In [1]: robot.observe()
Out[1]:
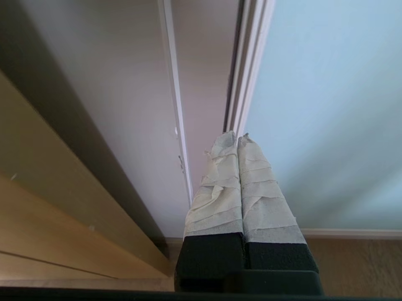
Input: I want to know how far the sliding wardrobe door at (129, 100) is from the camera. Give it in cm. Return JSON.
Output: {"answer_cm": 28.0}
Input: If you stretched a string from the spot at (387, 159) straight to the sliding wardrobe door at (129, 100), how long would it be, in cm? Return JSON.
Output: {"answer_cm": 41.5}
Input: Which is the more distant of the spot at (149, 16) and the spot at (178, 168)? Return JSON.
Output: {"answer": "spot at (178, 168)"}
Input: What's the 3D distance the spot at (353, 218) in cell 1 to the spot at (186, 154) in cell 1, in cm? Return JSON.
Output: {"answer_cm": 59.1}
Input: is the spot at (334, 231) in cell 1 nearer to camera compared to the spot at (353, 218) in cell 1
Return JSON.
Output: {"answer": false}
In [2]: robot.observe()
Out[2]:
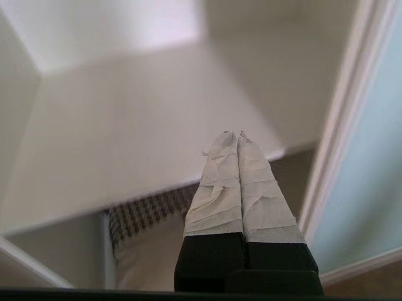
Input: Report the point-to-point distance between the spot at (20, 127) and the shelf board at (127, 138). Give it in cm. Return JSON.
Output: {"answer_cm": 21.5}
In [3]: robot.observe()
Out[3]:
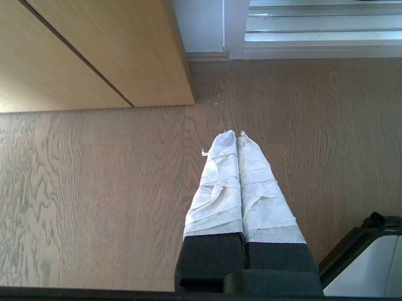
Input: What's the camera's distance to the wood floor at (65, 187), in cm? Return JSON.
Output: {"answer_cm": 69.6}
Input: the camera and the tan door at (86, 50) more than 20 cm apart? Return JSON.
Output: {"answer": true}
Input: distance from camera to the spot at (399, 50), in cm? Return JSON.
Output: {"answer_cm": 65.3}
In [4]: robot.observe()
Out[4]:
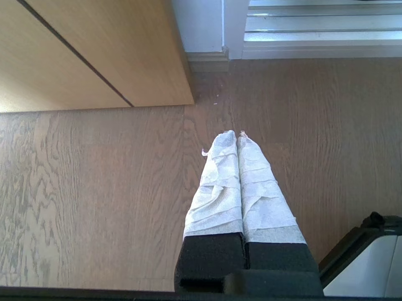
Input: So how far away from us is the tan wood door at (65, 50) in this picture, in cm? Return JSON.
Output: {"answer_cm": 41.9}
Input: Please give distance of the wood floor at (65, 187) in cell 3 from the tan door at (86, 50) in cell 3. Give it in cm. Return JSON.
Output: {"answer_cm": 40.7}
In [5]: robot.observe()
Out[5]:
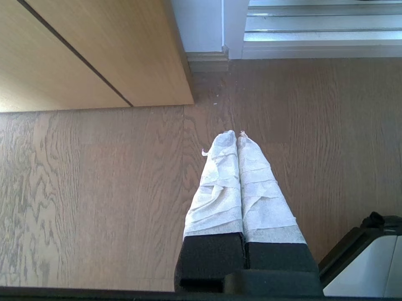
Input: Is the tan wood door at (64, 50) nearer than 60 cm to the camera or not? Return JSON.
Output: {"answer": true}
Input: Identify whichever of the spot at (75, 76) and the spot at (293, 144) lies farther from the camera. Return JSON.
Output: {"answer": "spot at (293, 144)"}
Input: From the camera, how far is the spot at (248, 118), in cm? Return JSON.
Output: {"answer_cm": 68.7}
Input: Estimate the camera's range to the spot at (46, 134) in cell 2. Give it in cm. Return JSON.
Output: {"answer_cm": 57.0}
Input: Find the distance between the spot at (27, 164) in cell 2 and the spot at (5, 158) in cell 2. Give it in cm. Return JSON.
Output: {"answer_cm": 4.8}
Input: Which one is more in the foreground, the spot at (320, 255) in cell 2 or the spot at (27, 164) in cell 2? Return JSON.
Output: {"answer": "spot at (27, 164) in cell 2"}
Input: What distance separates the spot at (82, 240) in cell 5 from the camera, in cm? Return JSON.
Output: {"answer_cm": 67.9}
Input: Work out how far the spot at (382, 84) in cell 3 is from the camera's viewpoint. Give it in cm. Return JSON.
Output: {"answer_cm": 67.6}
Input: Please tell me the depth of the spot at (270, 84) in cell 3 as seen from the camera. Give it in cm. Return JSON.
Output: {"answer_cm": 69.6}
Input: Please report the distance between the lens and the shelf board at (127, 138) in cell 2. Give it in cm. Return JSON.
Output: {"answer_cm": 53.6}
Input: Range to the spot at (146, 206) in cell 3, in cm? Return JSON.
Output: {"answer_cm": 67.8}
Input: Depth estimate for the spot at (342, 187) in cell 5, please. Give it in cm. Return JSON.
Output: {"answer_cm": 64.7}
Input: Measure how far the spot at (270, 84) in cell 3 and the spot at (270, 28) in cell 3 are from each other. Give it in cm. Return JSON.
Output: {"answer_cm": 13.4}
